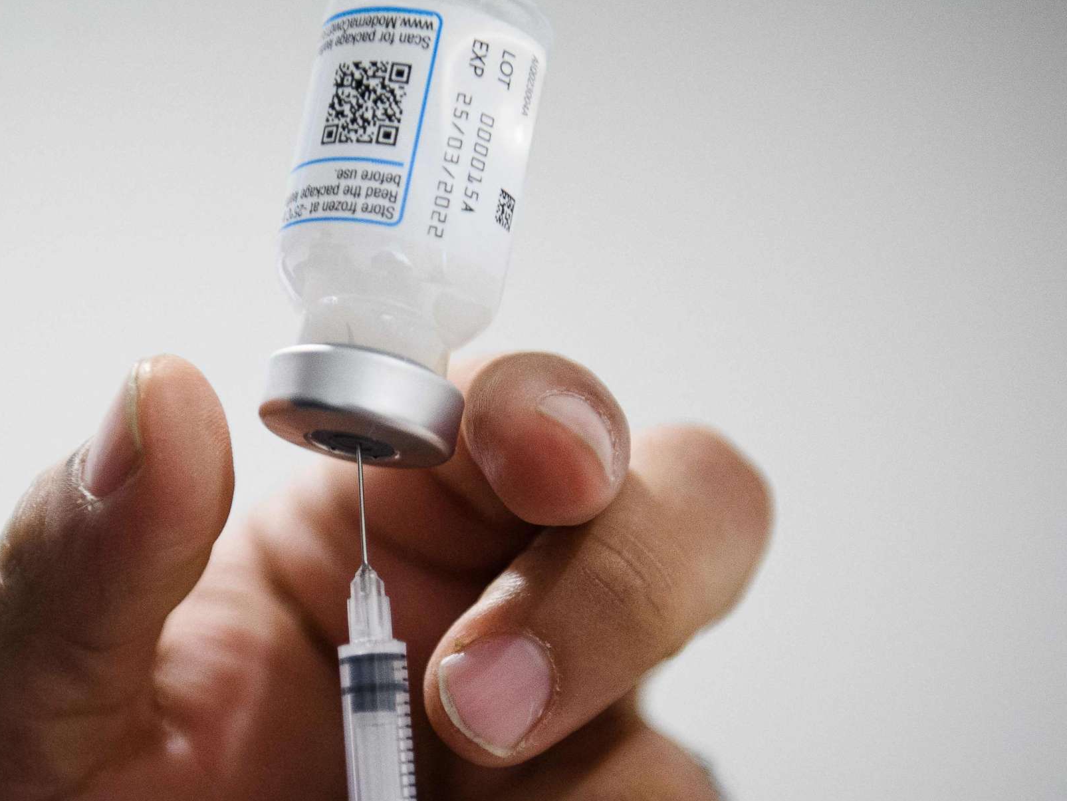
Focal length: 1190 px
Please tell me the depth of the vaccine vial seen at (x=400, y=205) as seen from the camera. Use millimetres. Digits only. 116
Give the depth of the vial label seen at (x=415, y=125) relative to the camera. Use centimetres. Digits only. 11.7
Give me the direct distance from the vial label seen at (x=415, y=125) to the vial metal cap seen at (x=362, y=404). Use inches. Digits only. 1.1
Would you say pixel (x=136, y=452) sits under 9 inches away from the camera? Yes.
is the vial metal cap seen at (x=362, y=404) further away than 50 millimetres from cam Yes.
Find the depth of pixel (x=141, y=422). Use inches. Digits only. 4.4
